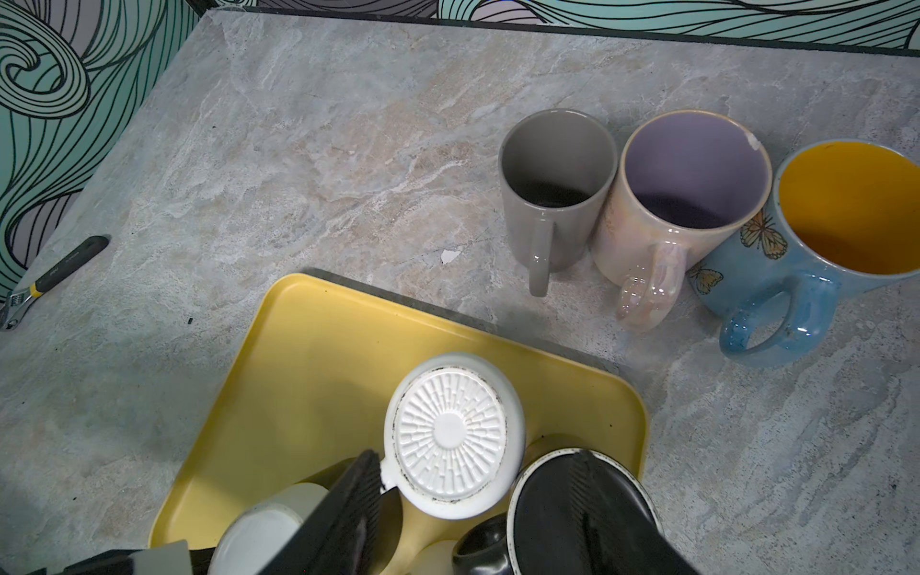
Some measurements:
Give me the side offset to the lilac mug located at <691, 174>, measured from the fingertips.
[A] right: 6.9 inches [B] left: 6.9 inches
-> A
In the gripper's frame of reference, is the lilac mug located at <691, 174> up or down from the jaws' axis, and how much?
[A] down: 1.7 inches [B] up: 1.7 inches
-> B
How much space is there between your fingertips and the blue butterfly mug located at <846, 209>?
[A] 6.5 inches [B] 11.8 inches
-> B
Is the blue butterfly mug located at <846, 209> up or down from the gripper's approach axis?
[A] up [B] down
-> A
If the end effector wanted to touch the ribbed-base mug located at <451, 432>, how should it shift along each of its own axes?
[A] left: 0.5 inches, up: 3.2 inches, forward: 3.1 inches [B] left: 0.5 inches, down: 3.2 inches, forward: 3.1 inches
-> B
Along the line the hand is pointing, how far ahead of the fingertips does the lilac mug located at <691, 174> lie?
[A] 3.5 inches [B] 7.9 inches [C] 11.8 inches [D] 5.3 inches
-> B
